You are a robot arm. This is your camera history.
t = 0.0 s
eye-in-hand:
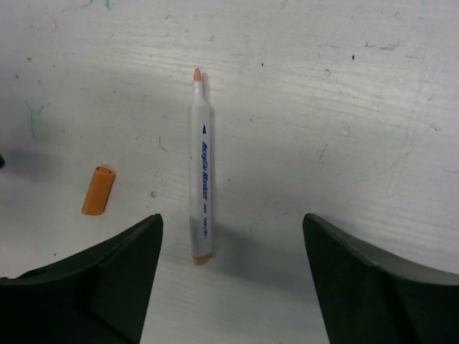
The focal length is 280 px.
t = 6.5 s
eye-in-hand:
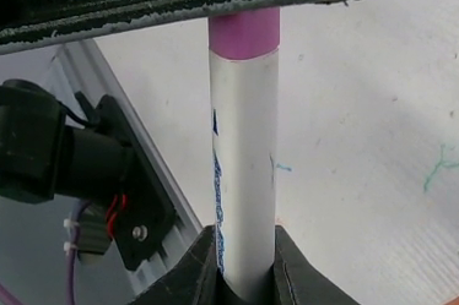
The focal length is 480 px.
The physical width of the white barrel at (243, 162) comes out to 0.4 inches.
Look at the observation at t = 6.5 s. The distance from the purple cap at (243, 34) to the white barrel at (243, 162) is 0.9 inches.
